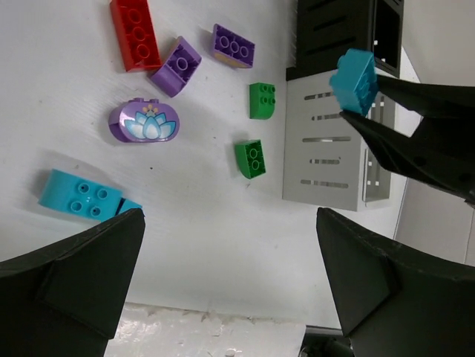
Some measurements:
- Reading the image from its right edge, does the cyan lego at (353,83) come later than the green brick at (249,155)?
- No.
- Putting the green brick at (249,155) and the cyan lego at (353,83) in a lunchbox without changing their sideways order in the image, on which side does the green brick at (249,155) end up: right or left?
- Left.
